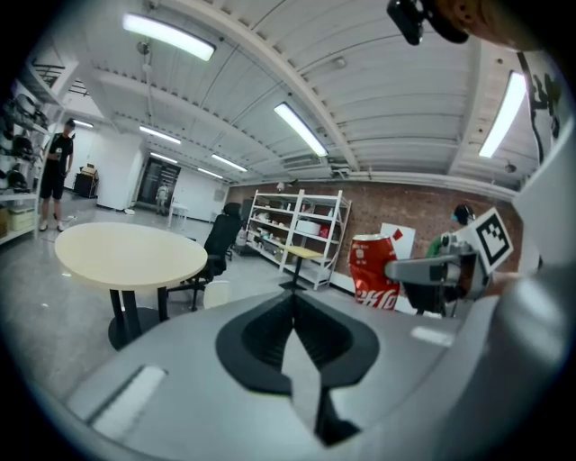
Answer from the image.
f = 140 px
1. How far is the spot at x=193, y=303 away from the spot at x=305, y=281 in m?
2.04 meters
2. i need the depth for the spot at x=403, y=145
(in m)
1.61 meters
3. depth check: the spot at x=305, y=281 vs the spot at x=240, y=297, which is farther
The spot at x=305, y=281
